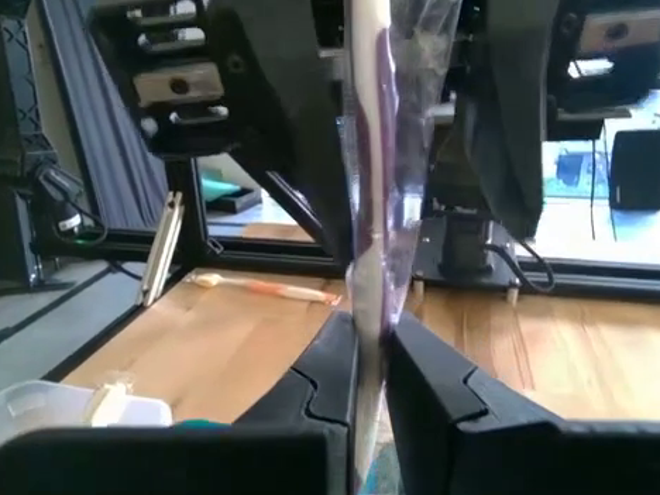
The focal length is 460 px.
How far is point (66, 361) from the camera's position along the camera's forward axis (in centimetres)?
43.6

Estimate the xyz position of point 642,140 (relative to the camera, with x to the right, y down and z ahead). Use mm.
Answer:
(2001, -687, 2874)

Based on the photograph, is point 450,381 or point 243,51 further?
point 243,51

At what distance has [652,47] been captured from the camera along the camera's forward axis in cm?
14.6

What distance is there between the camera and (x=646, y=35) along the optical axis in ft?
0.472

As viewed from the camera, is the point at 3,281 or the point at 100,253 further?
the point at 3,281

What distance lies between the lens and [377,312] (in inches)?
3.58

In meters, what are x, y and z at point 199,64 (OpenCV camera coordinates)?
(-0.041, -0.057, 0.141)

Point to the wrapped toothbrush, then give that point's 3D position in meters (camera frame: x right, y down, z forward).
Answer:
(374, 162), at (0.009, -0.016, 0.088)

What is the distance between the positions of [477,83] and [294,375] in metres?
0.087

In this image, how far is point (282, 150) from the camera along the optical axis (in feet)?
0.492

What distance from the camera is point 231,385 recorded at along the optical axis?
399 mm

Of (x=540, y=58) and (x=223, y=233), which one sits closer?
(x=540, y=58)

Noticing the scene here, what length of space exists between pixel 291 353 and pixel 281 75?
363mm

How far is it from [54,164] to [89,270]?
2.340 meters

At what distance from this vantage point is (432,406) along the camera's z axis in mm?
65

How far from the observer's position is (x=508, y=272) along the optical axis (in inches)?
21.12

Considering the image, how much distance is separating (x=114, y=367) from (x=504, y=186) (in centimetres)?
42.7
